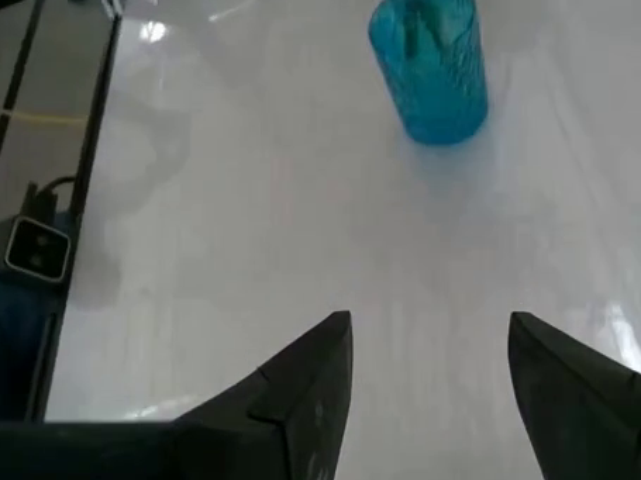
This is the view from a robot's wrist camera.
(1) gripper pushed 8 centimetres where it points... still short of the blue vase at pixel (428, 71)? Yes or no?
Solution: yes
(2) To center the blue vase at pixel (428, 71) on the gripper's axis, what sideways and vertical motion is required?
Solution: right 1.2 centimetres, up 6.3 centimetres
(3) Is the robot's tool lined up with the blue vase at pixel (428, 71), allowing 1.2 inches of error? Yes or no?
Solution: no
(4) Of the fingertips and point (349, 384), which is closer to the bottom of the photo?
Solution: point (349, 384)
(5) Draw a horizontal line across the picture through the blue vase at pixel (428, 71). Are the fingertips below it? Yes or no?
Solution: yes
